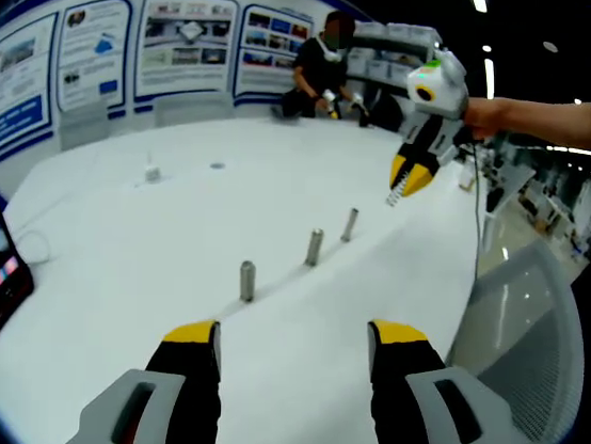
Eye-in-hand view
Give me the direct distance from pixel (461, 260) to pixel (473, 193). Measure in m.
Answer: 0.635
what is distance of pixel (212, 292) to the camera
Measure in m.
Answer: 0.244
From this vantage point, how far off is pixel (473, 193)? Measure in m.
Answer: 0.768
